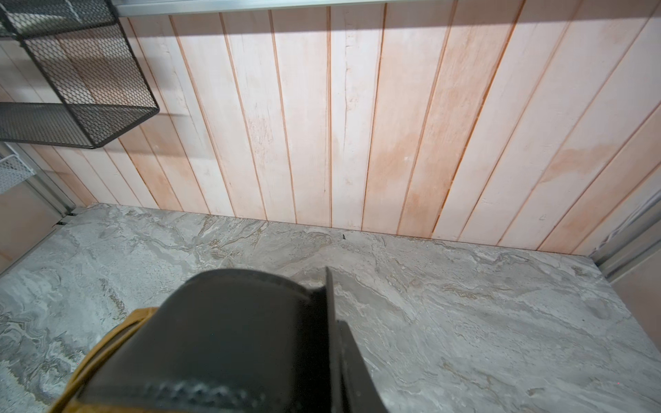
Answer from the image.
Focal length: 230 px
<question>distance camera the point at (171, 85)
(in meters) Number only.</question>
<answer>0.371</answer>
<question>distance camera the point at (135, 211)
(in meters) Number only.</question>
<answer>0.576</answer>
<question>distance camera the point at (321, 75)
(in meters) Number only.</question>
<answer>0.325</answer>
<question>distance camera the point at (126, 313)
(in meters) Number only.</question>
<answer>0.395</answer>
<question>distance camera the point at (428, 308)
(in meters) Number only.</question>
<answer>0.364</answer>
<question>distance camera the point at (387, 212)
(in meters) Number only.</question>
<answer>0.443</answer>
<question>Depth to the point at (419, 132), please. (in meters) Number only.</question>
<answer>0.342</answer>
<question>Please give distance of the point at (126, 313) from the point at (135, 211). (in meters) Number only.</question>
<answer>0.271</answer>
